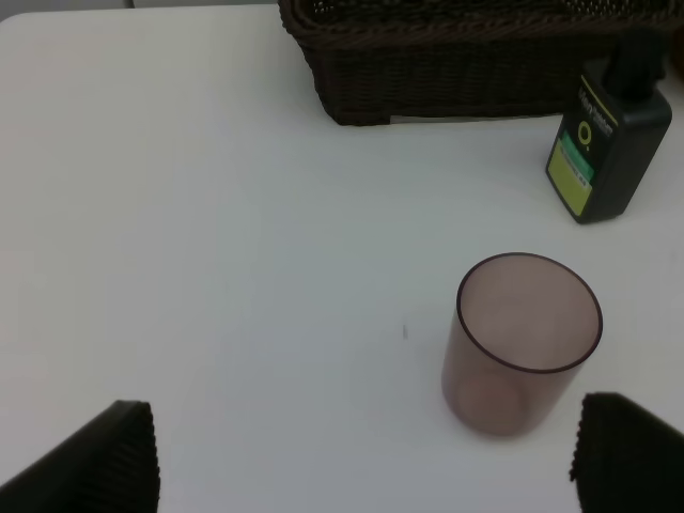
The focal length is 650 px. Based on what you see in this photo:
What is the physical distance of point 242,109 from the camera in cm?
55.3

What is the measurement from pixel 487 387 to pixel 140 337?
0.706ft

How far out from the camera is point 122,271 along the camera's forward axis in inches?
17.32

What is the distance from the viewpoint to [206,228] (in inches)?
18.35

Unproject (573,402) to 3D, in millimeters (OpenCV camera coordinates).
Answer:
(136, 87, 382)

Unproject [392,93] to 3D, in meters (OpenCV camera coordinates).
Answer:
(0.041, -0.125, 0.511)

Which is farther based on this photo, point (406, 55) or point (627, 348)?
point (406, 55)

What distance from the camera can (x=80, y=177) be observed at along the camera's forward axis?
1.631ft

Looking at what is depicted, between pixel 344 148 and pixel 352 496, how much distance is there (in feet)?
0.91

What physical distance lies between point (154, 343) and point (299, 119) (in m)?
0.23

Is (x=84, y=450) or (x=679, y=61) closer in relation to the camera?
(x=84, y=450)

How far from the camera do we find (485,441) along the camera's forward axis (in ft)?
1.20

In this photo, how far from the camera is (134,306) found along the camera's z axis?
0.42 meters

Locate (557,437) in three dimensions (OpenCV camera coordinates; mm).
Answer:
(122, 104, 368)

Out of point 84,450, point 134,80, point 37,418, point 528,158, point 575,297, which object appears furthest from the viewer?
point 134,80

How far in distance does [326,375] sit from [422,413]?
6.1 cm

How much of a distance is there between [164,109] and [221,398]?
0.914 ft

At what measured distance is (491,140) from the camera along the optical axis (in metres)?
0.53

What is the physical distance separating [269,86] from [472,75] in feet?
0.59

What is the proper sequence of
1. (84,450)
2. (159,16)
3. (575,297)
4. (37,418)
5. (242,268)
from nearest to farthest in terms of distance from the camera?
(84,450)
(575,297)
(37,418)
(242,268)
(159,16)

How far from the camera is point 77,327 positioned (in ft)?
1.35

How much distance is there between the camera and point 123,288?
432 mm

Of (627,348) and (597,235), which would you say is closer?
(627,348)
